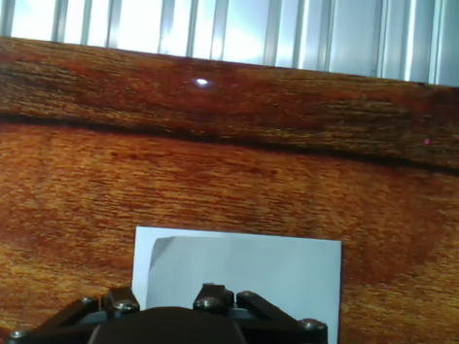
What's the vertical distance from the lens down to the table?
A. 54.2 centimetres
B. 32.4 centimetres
B
